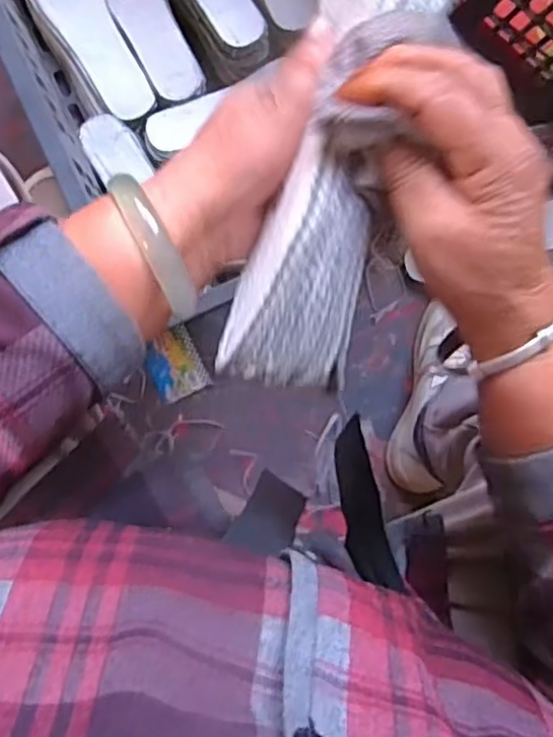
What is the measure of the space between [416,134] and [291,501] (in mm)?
225

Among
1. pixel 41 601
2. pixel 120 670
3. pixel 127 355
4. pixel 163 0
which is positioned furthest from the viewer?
pixel 163 0

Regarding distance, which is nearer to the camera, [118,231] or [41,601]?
[41,601]

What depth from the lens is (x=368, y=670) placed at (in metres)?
0.25

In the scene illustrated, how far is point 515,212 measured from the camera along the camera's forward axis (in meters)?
0.25

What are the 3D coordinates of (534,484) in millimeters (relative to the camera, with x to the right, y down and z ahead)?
(108, 46, 296)

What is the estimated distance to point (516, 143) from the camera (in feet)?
0.82

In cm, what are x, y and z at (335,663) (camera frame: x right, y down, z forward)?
(2.0, 9.6, 24.7)

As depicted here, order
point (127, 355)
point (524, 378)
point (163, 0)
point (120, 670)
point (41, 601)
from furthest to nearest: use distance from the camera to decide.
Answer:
point (163, 0) > point (127, 355) > point (524, 378) > point (41, 601) > point (120, 670)

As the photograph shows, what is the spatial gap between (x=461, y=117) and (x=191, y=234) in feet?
0.42

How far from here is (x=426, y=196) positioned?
10.28 inches

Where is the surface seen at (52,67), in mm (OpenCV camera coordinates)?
(-260, -349, 739)

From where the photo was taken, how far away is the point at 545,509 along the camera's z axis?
0.970 feet

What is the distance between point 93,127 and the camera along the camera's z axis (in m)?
0.71

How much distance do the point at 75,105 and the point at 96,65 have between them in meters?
0.06

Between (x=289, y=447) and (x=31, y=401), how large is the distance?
55.3 centimetres

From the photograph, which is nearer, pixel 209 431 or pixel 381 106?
pixel 381 106

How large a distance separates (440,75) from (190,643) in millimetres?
222

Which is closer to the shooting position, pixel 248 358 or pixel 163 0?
pixel 248 358

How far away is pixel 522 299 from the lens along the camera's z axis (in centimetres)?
26.7

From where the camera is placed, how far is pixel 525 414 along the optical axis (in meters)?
0.29

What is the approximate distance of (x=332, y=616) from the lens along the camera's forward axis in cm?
26.0

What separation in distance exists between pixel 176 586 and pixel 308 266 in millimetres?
130
